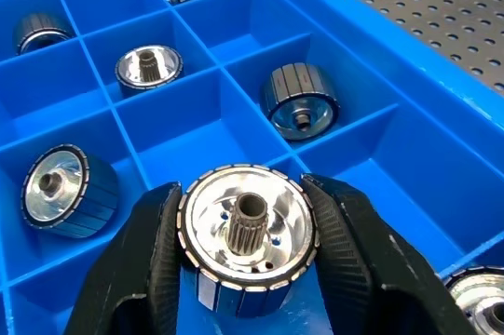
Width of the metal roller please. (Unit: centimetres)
roughly 3.3cm
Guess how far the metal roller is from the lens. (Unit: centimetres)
That's 8.9cm.
